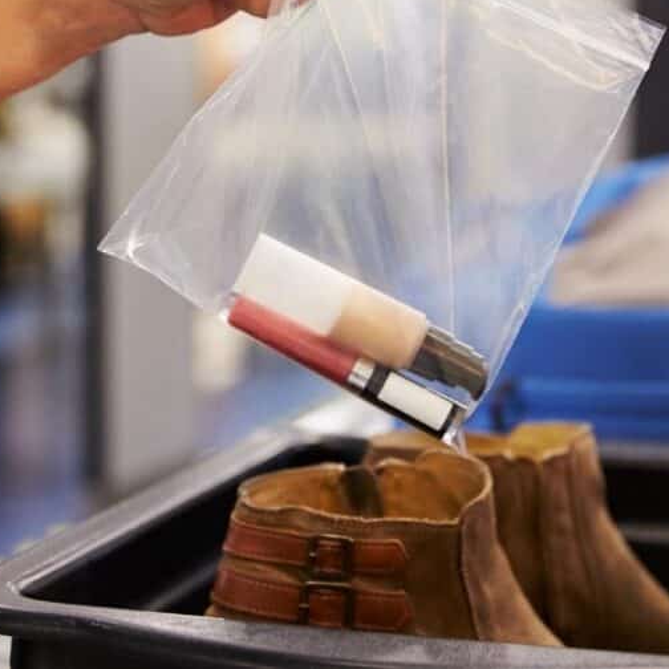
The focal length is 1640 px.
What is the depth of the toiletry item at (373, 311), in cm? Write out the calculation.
Endpoints: (244, 262), (488, 383)
Physical size ≈ 10.3 cm
Size in the image = √((488 - 244)² + (383 - 262)²) = 272 px
Distance = focal length · physical size / size in the image = 1640 · 10.3 / 272 = 62.1 cm
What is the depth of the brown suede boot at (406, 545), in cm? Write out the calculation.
Endpoints: (208, 611), (559, 640)
Physical size ≈ 13.6 cm
Size in the image = √((559 - 208)² + (640 - 611)²) = 352 px
Distance = focal length · physical size / size in the image = 1640 · 13.6 / 352 = 63.4 cm
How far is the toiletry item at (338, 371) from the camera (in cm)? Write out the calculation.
Endpoints: (228, 311), (460, 427)
Physical size ≈ 9.8 cm
Size in the image = √((460 - 228)² + (427 - 311)²) = 259 px
Distance = focal length · physical size / size in the image = 1640 · 9.8 / 259 = 62.1 cm
